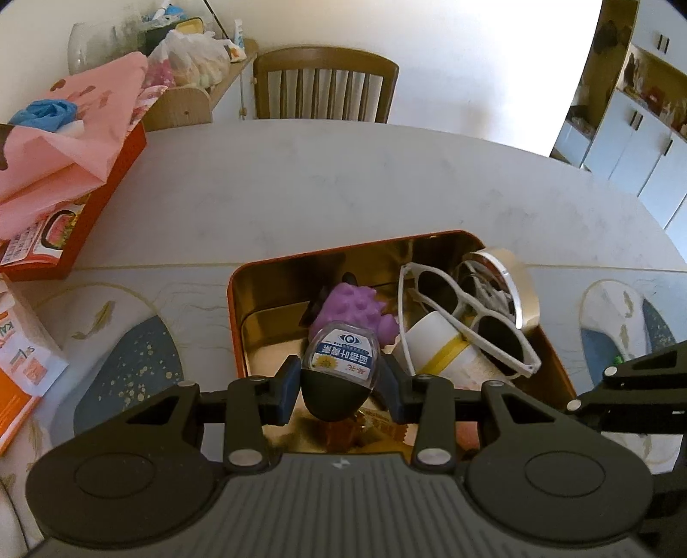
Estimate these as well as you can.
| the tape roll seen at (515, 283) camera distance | 17cm |
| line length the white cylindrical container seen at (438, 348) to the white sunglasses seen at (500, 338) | 4cm |
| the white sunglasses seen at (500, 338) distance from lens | 18cm |
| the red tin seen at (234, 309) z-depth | 17cm |
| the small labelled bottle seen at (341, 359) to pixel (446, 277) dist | 10cm |
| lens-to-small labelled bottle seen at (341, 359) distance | 15cm |
